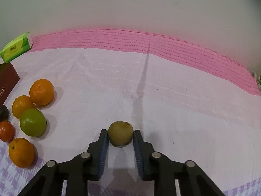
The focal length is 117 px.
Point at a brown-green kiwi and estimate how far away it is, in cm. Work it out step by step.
Pixel: (120, 133)
Endpoints: (108, 134), (133, 134)
Size in pixels = 133 - 108 = 25 px
Physical size ≈ 2.5 cm
Depth = focal length * physical size / size in pixels = 117 * 2.5 / 25 = 11.7 cm
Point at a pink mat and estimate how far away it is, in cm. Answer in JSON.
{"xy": [159, 41], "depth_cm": 27.7}
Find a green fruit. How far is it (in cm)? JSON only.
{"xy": [33, 122], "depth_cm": 10.4}
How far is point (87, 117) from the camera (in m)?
0.14
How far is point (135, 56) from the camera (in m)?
0.23
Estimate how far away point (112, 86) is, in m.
0.17
